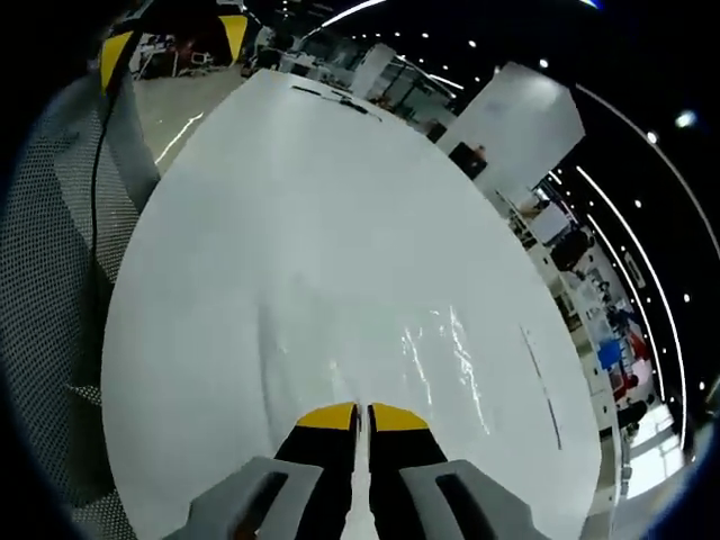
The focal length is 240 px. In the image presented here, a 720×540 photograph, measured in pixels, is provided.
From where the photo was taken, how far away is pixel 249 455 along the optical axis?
4.25 inches

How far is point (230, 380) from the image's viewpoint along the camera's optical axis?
12.9 cm

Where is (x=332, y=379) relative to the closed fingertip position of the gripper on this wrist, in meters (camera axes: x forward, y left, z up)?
(0.040, 0.032, -0.013)

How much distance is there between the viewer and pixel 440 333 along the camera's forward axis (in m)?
0.259

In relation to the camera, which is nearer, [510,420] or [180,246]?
[180,246]

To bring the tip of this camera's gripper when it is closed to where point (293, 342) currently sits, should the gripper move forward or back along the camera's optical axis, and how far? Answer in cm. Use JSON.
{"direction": "forward", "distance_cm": 4.1}

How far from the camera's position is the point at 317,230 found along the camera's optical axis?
0.251 metres

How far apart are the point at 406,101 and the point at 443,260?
5.534 metres

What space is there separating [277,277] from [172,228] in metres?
0.111

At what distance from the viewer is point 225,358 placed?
5.34 inches

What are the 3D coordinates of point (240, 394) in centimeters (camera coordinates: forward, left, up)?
(12.8, 7.7, -6.8)

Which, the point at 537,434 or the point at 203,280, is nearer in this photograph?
the point at 203,280

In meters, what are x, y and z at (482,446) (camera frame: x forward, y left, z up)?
(0.194, -0.133, -0.173)

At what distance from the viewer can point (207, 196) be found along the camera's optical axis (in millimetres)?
197

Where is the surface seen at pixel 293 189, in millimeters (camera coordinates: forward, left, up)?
(270, 84, 124)

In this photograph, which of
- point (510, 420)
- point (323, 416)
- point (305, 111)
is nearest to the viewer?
point (323, 416)

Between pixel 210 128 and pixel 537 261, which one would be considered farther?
pixel 537 261

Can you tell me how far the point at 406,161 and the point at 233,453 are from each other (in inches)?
28.83

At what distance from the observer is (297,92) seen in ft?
2.024

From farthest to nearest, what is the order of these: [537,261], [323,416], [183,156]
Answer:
[537,261] > [183,156] > [323,416]

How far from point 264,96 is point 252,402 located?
28.35 inches

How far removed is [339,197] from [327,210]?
44mm

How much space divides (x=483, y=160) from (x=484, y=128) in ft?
1.204

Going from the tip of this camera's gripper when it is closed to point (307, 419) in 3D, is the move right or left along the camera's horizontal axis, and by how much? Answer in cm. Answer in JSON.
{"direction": "left", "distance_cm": 3.2}

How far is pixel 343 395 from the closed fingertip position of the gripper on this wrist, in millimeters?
50

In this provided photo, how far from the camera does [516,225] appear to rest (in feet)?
6.930

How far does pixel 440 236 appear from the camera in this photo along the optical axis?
41.2cm
